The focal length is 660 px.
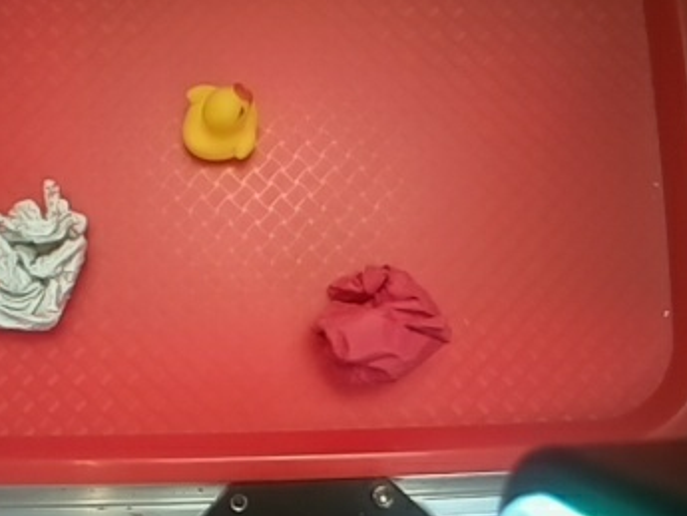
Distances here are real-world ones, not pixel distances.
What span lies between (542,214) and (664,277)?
0.06 meters

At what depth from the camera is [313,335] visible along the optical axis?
28.1 centimetres

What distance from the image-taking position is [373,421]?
0.28 m

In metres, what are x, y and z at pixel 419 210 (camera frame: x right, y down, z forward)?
(0.033, -0.021, 0.296)

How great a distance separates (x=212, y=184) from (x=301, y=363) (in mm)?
86

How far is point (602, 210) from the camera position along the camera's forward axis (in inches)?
12.22

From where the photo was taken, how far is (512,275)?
0.30 m

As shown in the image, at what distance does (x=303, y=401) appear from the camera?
0.908 feet

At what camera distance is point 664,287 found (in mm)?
310

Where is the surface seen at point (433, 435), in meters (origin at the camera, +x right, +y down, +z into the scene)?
(0.039, 0.075, 0.279)

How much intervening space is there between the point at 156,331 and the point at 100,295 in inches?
1.11

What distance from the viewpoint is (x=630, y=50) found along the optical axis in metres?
0.32

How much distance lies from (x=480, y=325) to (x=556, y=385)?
0.04m

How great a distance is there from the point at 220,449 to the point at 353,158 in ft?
0.45

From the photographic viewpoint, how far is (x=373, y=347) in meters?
0.24

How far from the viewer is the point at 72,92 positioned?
0.28 metres

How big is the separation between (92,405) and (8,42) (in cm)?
16.3

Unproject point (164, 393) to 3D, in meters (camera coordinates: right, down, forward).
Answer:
(-0.075, 0.057, 0.268)
